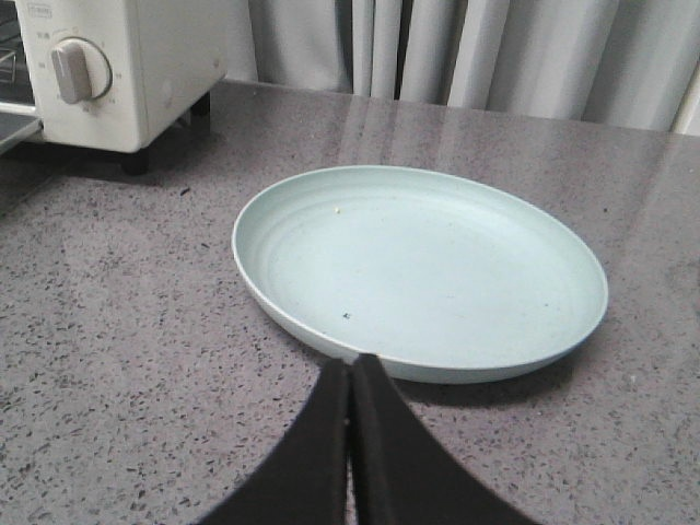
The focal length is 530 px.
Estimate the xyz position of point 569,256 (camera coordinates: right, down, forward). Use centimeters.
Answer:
(12.5, 0.3, 31.3)

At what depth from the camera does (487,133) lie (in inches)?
21.85

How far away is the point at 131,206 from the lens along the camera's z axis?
1.142 ft

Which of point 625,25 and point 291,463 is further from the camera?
point 625,25

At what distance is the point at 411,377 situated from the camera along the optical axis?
0.22 metres

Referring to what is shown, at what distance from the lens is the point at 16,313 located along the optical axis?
0.25 m

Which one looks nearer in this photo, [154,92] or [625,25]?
[154,92]

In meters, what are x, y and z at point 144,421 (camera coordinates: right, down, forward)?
(-0.081, 0.066, 0.208)

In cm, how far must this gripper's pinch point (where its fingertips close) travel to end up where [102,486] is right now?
11.9

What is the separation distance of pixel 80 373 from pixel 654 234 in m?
0.38

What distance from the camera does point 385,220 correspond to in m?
0.36

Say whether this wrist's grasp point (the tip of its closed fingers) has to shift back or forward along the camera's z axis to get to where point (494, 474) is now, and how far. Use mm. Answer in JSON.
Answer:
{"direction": "forward", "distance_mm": 88}

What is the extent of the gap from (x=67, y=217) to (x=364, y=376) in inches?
11.44

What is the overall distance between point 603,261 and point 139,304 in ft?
0.93

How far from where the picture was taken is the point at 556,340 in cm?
26.0

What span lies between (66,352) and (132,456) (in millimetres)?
67

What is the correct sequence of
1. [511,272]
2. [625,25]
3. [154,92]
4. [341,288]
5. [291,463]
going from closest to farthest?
[291,463] < [341,288] < [511,272] < [154,92] < [625,25]

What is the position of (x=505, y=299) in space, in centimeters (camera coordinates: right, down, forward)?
(8.4, 2.7, 29.6)

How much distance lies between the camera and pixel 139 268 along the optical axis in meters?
0.29

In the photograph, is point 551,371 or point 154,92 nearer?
point 551,371

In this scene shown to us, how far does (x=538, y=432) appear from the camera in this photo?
225mm

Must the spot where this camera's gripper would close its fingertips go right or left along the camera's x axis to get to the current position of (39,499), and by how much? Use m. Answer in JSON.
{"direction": "left", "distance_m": 0.104}

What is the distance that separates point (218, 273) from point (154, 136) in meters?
0.13

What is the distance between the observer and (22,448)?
0.19m

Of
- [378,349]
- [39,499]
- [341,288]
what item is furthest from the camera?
[341,288]

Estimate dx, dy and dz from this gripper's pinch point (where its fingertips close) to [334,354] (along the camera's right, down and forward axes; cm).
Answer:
(-0.9, 1.2, 11.1)

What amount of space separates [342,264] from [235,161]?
168mm
